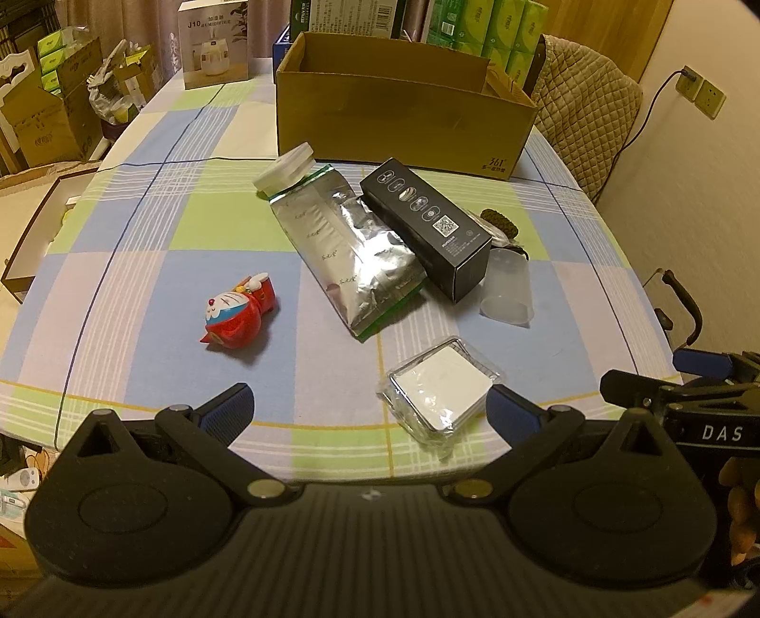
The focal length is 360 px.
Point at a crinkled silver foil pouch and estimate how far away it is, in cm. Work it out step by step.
Position in the image: (346, 251)
Edges: (311, 272), (384, 224)
Size in the image = √((384 - 311)² + (272 - 224)²) = 87 px
Actual size ≈ 7.9 cm
Distance = focal length · actual size / size in the image = 360 · 7.9 / 87 = 32.7 cm
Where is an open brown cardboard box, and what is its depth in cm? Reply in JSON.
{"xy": [403, 128], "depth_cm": 40.5}
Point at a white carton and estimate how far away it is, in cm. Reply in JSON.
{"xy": [213, 43], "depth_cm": 48.4}
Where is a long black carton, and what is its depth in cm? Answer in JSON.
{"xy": [423, 228], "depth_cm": 28.2}
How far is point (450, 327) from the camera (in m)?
0.320
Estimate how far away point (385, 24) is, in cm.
49.3
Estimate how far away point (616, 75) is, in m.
0.651
